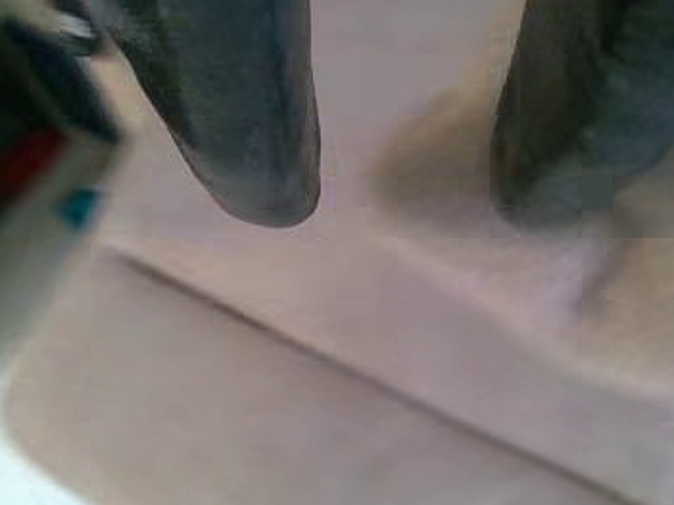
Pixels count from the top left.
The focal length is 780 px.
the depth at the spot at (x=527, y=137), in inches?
Around 3.2 inches.
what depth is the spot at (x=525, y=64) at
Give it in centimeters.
Around 7.7 centimeters.
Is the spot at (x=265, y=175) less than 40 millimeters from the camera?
No.
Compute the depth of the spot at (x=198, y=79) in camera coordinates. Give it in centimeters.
Around 6.5 centimeters.
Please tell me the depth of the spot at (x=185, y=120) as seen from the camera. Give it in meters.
Around 0.071 meters.
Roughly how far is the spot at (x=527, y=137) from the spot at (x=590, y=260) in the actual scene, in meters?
Around 0.030 meters.
